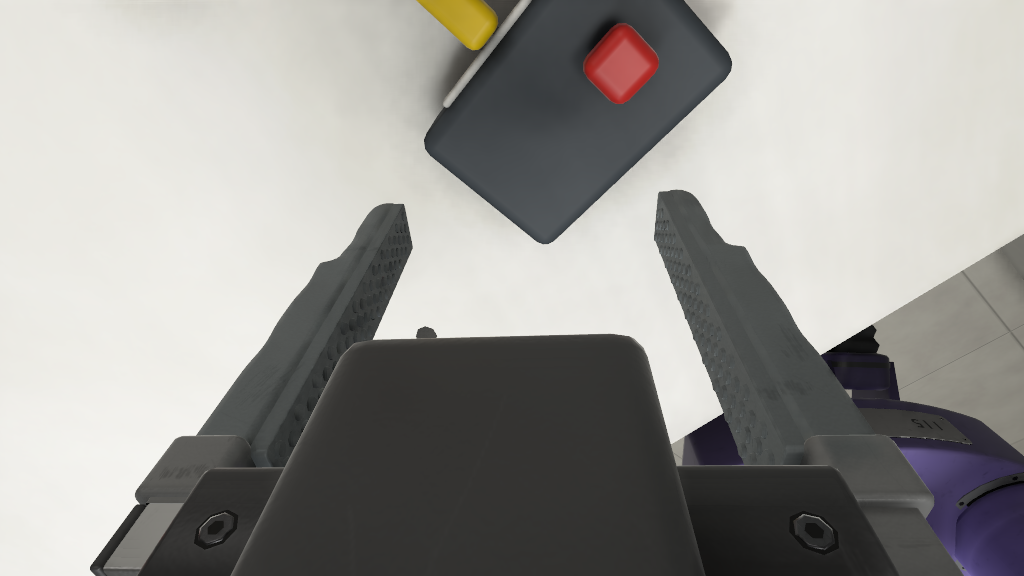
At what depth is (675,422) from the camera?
1.393 ft

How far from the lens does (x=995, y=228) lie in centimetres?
31.5

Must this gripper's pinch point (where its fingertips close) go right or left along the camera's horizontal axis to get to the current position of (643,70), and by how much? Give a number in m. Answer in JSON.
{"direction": "right", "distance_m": 0.049}

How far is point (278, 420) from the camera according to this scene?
0.289 ft

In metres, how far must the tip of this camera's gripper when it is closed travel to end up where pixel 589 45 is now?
0.11

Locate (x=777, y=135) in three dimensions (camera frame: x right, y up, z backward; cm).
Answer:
(15.2, 8.7, -29.1)

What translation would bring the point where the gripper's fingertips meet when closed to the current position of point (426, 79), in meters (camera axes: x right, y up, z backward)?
(-0.054, 0.094, -0.116)

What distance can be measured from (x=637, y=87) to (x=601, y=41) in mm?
24

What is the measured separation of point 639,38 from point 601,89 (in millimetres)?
24

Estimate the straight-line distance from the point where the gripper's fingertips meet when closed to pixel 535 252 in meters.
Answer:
0.17

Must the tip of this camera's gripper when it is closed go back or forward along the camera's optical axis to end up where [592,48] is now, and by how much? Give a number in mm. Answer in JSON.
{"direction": "forward", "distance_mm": 58}

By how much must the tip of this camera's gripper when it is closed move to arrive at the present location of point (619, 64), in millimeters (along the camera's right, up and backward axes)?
(39, 70, -43)

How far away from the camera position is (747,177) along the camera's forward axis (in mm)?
305

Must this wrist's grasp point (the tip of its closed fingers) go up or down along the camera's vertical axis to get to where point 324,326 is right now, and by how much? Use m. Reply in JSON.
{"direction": "down", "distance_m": 0.031}

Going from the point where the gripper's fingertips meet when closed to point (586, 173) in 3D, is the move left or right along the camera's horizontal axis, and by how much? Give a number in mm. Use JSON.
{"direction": "right", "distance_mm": 32}

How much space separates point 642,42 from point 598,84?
0.02 metres

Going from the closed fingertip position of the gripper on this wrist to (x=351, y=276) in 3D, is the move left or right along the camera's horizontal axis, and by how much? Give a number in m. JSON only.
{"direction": "left", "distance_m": 0.046}

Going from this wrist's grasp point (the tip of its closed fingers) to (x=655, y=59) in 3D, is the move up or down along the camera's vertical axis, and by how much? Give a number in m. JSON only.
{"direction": "up", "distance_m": 0.073}

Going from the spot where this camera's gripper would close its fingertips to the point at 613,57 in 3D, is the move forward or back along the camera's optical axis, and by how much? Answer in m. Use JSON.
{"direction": "forward", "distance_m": 0.042}

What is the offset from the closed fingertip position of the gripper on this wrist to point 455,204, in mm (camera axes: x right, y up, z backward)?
(-42, 31, -157)
